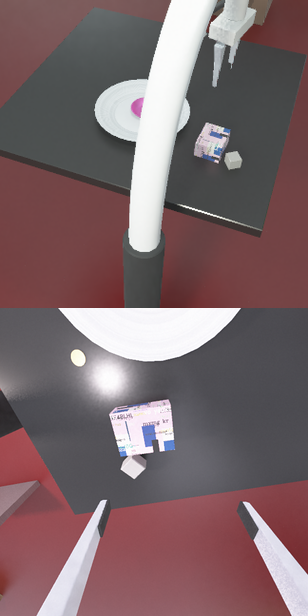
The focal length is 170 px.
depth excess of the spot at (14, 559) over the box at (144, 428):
163.2 cm
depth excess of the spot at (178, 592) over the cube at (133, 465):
192.2 cm
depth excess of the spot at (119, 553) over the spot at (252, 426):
152.3 cm
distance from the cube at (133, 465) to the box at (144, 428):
7.2 cm
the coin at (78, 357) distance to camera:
23.3 cm
